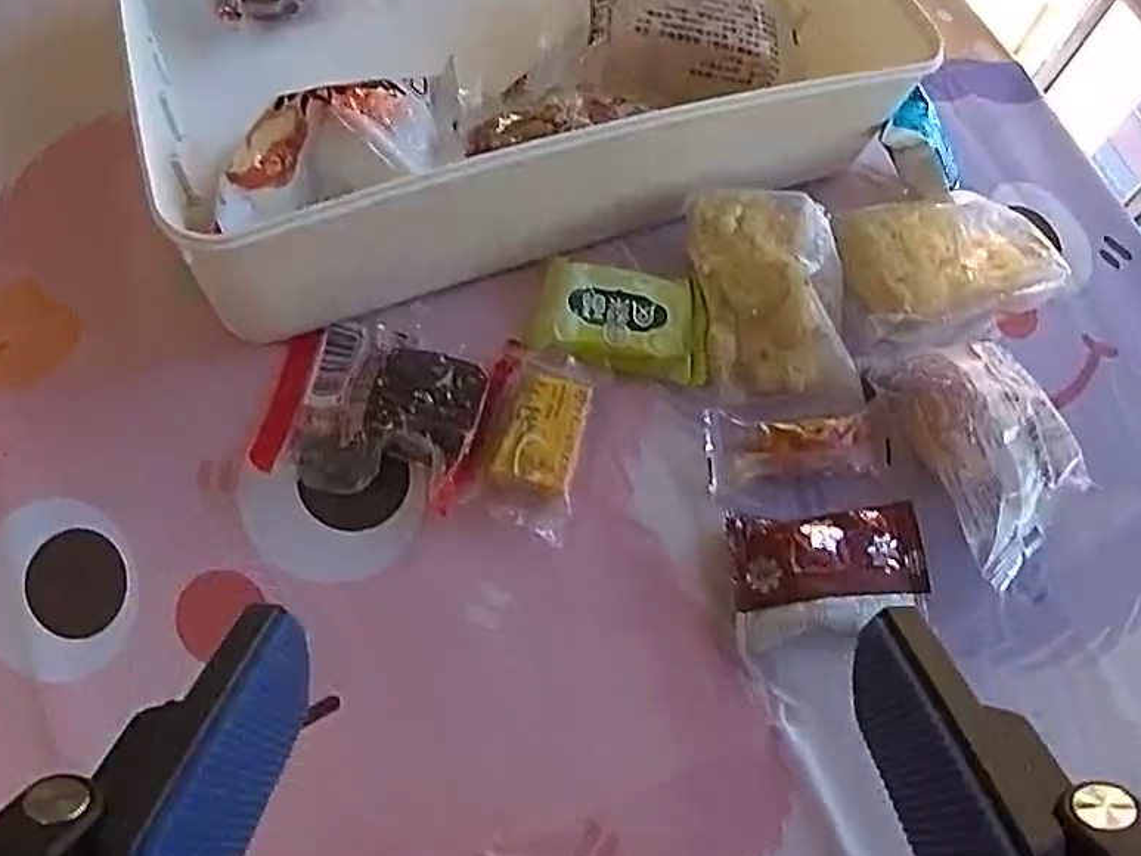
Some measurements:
If you tore the picture into two strips with a vertical tear separating the dark red sachet seen at (822, 557) from the green packet seen at (617, 319), which strip would the dark red sachet seen at (822, 557) be on, the right or left strip?
Right
Should I tell a person facing the camera to turn to their left from the dark red sachet seen at (822, 557) to find the green packet seen at (617, 319)?
No
